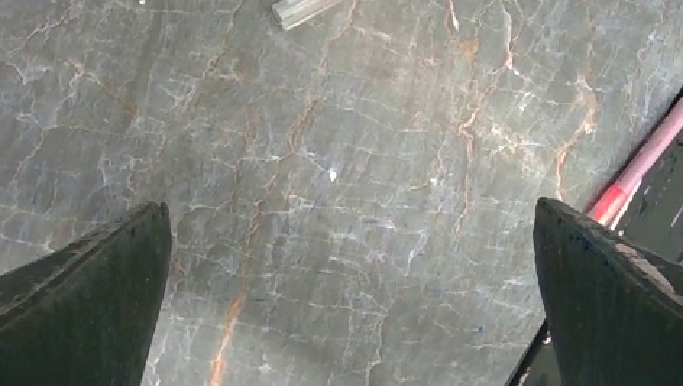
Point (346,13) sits 0.329 m from the camera.
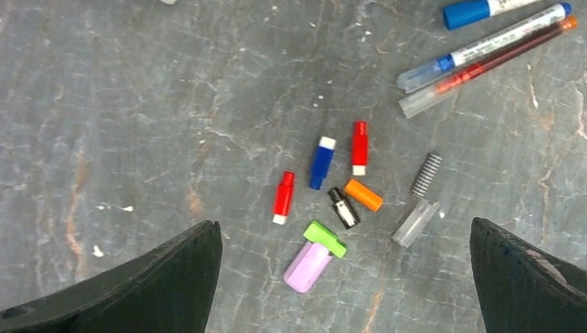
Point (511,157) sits 0.310 m from the camera.
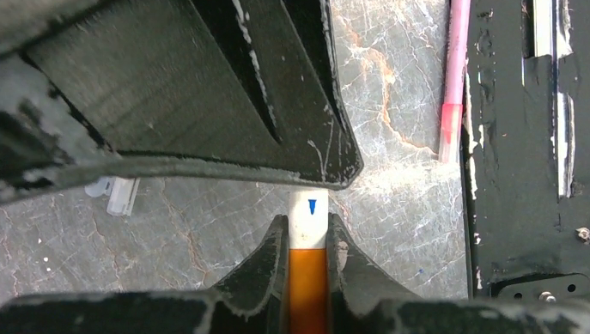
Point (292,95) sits 0.097 m from the camera.
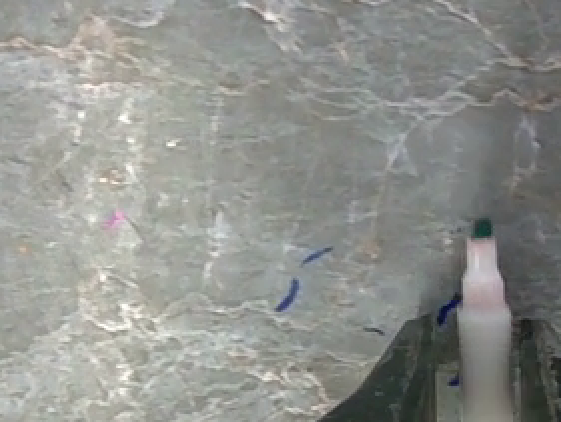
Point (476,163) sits 0.142 m from the camera.
